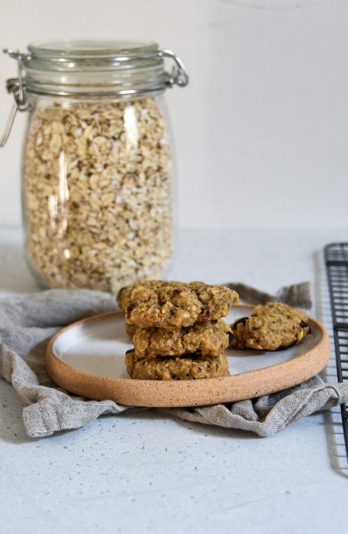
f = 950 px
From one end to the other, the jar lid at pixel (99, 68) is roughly 0.123 m.
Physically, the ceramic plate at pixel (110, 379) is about 0.176 m in length.
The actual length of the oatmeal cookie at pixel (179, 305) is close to 0.068 m.
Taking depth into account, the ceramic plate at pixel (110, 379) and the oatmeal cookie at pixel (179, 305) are 0.064 m apart.
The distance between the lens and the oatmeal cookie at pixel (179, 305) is 0.572 m.
